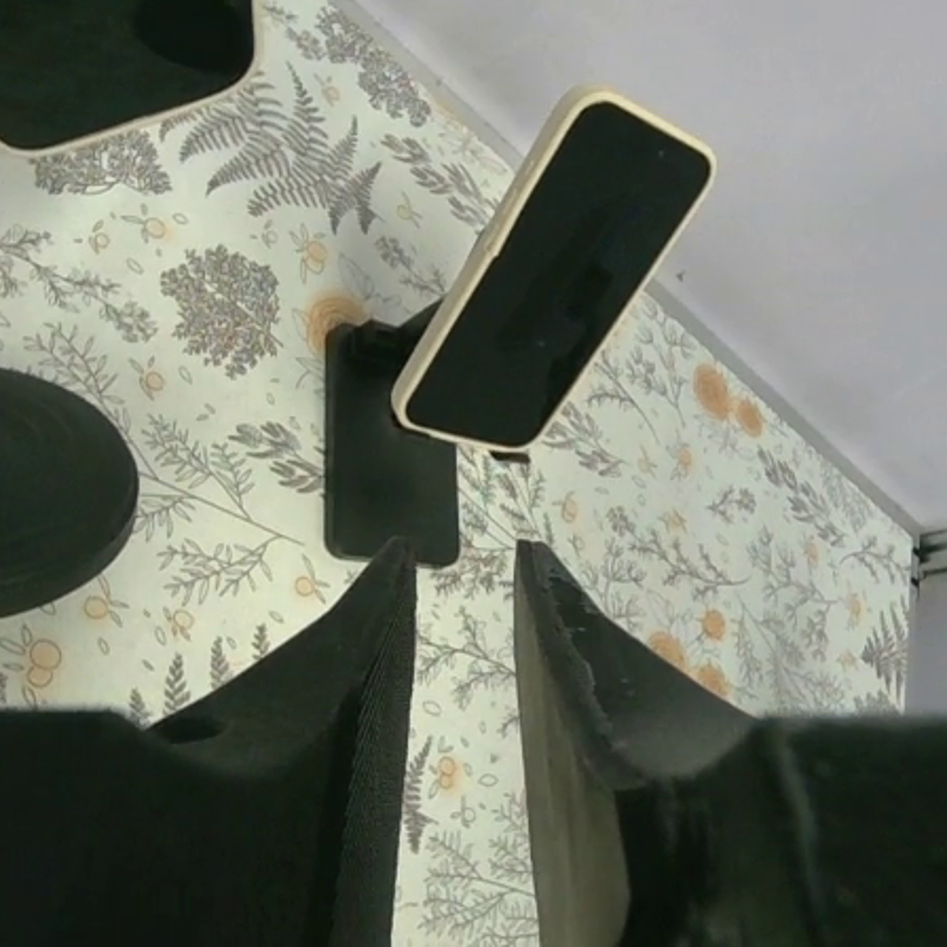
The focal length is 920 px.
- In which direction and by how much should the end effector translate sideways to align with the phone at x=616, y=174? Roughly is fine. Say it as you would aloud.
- five centimetres right
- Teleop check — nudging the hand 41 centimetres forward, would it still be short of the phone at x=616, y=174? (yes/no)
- no
